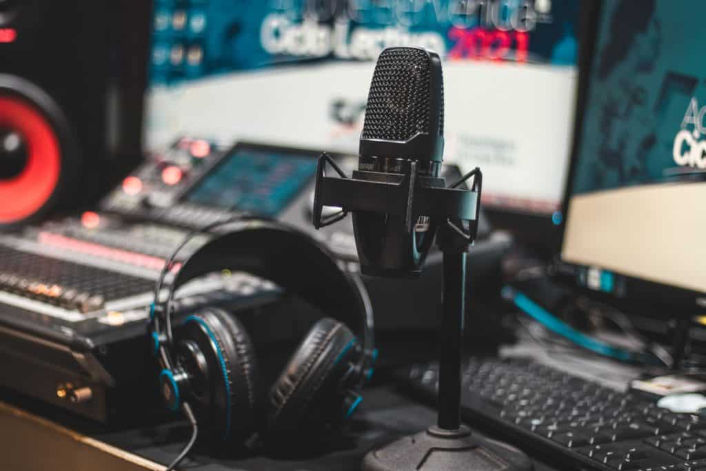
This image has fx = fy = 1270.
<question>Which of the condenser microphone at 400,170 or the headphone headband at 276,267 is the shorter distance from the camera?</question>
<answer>the condenser microphone</answer>
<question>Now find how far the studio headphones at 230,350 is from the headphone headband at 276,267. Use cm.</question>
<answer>16.5 centimeters</answer>
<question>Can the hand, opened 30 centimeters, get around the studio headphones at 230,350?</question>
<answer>yes</answer>
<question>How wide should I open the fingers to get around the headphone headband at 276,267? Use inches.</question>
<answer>6.5 inches</answer>
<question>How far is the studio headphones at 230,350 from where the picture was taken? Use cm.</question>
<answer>93.3 centimeters</answer>
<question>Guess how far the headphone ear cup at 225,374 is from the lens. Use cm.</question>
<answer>92.4 centimeters</answer>
